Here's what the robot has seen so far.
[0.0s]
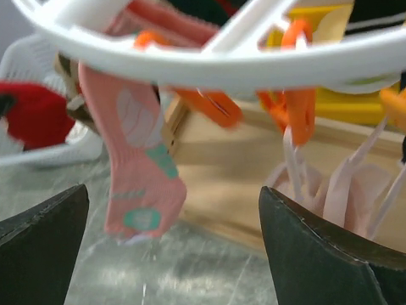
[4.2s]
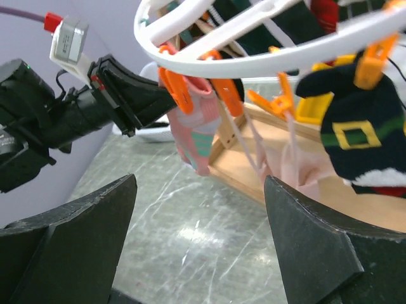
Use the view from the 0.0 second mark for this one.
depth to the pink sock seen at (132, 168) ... 33.0 cm
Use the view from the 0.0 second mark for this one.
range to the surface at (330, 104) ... 55.3 cm
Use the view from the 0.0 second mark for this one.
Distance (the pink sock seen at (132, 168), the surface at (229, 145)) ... 31.4 cm
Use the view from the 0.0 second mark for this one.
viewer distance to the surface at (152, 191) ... 36.9 cm
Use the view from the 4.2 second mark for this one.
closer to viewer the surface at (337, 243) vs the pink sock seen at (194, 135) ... the surface at (337, 243)
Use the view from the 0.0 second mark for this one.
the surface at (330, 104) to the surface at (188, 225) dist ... 30.6 cm
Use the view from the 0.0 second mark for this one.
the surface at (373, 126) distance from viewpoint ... 55.5 cm
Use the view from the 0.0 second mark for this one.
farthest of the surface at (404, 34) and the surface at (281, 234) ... the surface at (281, 234)
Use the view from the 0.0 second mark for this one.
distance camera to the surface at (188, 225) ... 56.2 cm
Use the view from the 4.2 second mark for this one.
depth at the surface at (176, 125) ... 40.6 cm
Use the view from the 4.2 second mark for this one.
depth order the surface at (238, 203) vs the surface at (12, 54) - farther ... the surface at (12, 54)
